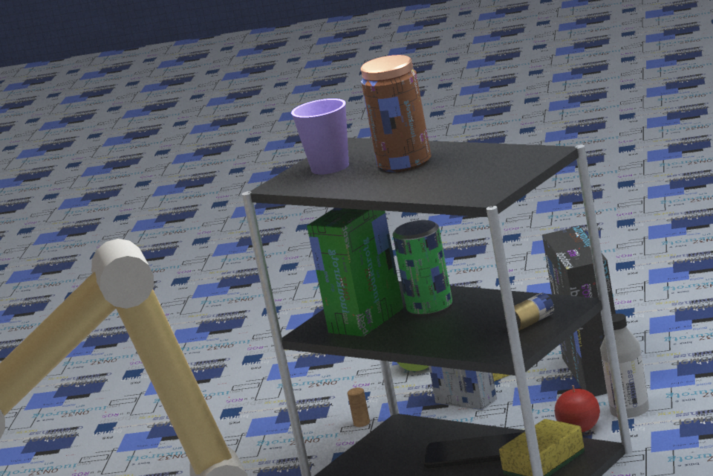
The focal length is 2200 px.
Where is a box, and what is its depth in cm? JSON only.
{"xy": [355, 270], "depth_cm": 303.8}
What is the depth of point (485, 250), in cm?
397.0
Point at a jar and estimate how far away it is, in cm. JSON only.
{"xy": [395, 113], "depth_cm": 296.5}
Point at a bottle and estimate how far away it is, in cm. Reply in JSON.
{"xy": [627, 370], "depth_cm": 318.9}
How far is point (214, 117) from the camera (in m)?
5.115
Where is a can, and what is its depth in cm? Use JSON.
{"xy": [422, 267], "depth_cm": 306.5}
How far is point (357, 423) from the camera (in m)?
3.354
